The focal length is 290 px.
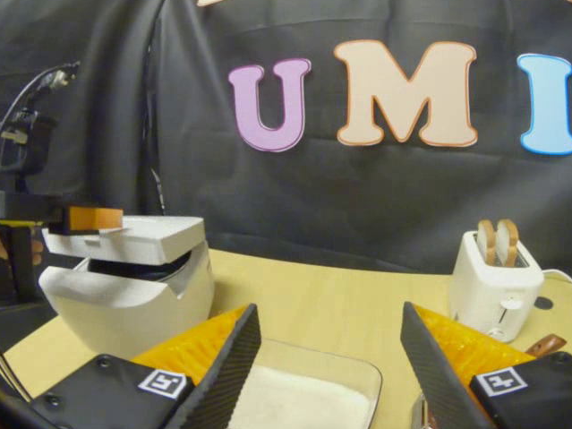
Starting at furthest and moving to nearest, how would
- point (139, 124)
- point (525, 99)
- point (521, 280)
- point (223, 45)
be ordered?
point (139, 124), point (223, 45), point (525, 99), point (521, 280)

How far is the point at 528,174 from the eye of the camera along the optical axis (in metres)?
0.550

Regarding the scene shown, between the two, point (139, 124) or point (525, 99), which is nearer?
point (525, 99)

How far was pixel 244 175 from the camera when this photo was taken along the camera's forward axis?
91.0 centimetres

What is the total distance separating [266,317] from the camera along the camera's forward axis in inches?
21.58

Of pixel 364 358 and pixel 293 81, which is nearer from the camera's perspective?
pixel 364 358

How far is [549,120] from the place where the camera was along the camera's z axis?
474 millimetres

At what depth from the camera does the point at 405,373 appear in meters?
0.371

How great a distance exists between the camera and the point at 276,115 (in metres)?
0.800

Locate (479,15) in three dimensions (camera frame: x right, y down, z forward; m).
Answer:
(0.509, -0.630, 0.469)

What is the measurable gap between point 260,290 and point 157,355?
1.856 feet

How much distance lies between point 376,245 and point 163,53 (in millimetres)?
985

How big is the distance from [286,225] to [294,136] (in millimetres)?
312

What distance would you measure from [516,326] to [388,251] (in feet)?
1.591

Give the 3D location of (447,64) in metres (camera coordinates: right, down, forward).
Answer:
(0.409, -0.448, 0.569)

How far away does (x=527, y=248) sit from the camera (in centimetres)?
59.5

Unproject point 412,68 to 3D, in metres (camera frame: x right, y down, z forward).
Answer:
(0.321, -0.439, 0.612)

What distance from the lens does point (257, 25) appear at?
699mm

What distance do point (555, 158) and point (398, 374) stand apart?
0.717 m

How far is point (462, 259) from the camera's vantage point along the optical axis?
0.490m

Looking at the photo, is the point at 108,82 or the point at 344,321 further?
the point at 108,82

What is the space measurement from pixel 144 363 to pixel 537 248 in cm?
90.7

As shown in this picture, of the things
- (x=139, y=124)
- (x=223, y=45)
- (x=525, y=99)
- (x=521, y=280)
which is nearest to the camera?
(x=521, y=280)
